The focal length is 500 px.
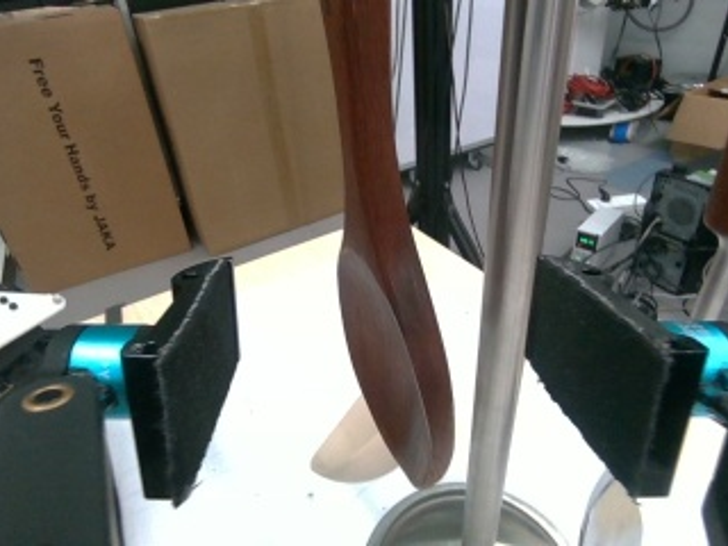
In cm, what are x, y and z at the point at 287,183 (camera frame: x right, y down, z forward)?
(-31.9, -37.2, 203.5)

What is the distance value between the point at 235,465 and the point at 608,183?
90.46 inches

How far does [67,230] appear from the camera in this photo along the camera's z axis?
1.769m

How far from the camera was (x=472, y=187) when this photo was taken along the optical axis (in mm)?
2371

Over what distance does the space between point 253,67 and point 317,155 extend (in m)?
0.440

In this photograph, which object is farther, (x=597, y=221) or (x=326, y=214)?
(x=326, y=214)

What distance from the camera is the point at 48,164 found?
1.641 metres

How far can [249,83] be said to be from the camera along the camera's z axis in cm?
177.3

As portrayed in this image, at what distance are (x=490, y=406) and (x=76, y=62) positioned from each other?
1.831 m

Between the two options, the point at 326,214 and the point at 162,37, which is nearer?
the point at 162,37

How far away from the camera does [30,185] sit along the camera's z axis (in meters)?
1.642

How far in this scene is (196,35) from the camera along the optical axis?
161.4cm

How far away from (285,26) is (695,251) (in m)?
1.509

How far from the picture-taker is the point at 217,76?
170.4cm

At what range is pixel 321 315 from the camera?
1.893 ft

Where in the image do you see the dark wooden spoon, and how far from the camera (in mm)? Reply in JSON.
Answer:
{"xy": [394, 308], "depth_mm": 130}

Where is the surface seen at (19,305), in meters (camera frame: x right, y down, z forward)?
(-0.207, 0.020, 0.283)

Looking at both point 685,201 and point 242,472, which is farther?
point 685,201
